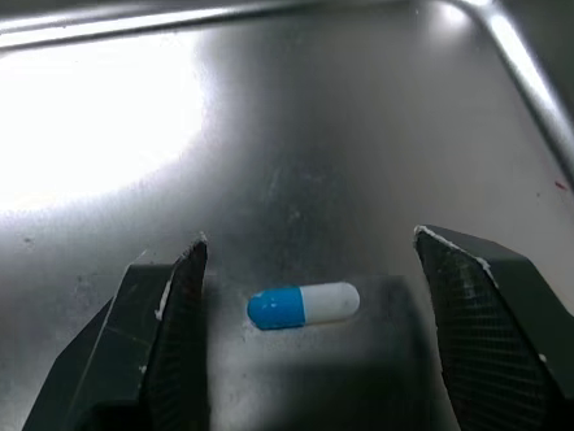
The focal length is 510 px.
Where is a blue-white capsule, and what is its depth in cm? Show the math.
Position in the image: (294, 307)
Edge pixels: (248, 311), (358, 300)
Apparent span = sqrt((358 - 248)**2 + (311 - 300)**2) = 111 px
Physical span ~ 2.3 cm
Distance = focal length * physical span / apparent span = 510 * 2.3 / 111 = 10.6 cm
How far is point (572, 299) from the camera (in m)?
0.104
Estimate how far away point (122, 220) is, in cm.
11.2
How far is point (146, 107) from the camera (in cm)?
12.8
